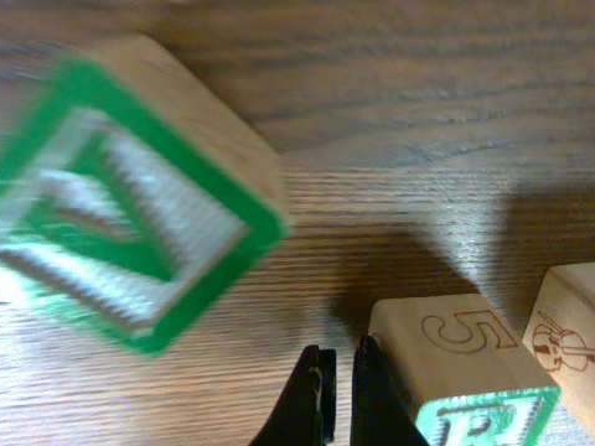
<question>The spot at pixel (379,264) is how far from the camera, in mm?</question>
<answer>Looks like 94 mm.</answer>
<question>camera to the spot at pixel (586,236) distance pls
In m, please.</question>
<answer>0.097 m.</answer>
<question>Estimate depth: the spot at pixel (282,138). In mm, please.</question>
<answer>About 78 mm.</answer>
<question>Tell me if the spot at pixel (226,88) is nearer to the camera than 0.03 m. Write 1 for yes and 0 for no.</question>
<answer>0</answer>
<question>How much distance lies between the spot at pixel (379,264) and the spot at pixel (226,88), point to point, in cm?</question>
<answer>I'd say 5.1 cm.</answer>
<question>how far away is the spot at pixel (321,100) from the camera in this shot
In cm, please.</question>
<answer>Its depth is about 7.6 cm.</answer>
